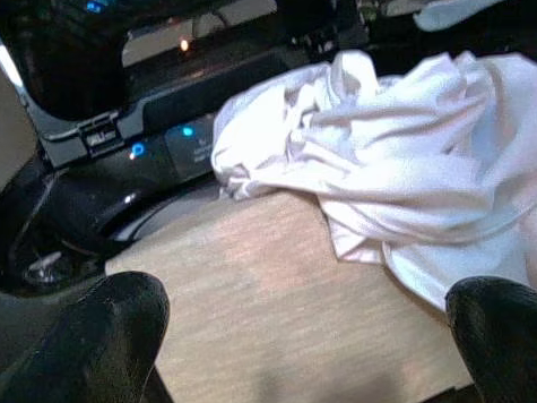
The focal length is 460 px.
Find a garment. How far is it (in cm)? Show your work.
Pixel: (462, 168)
Opposite edges: (419, 294), (423, 61)
Size in the image = √((423 - 419)² + (294 - 61)²) = 233 px
Actual size ≈ 13.6 cm
Depth = focal length × actual size / size in the image = 460 × 13.6 / 233 = 26.8 cm
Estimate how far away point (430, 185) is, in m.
0.248
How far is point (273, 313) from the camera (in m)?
0.295
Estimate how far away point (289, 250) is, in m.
0.287
